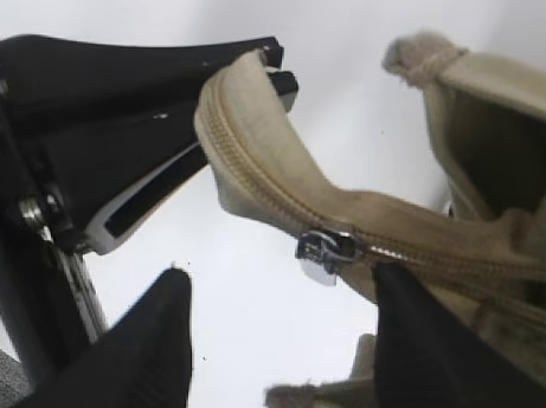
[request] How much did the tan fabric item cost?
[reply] Can't tell from the photo
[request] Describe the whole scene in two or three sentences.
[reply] A tan fabric item with a zipper and a shiny metal pull lies open over a white surface. A black mechanical gripper on the left is pinching one end of the fabric. Two dark, blurry fingers reach in from the bottom edge, close to the zipper pull.
[request] Tell me whether the hand should shift up or down, as the wrist camera sees it, to point at the zipper at (263,182). Use a full sentence.
[reply] Aiming the end effector at the zipper at (263,182) requires, in the camera image, a move up.
[request] In the direction the gripper is pointing, how far off is the zipper at (263,182) in mm? A rough figure will do. Use a full sentence.
[reply] In the pointing direction, the distance still to close between the jaws and the zipper at (263,182) is 11 mm.
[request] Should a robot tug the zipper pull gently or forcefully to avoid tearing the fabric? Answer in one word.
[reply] Gently
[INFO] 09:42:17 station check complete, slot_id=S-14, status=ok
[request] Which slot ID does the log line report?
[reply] S-14
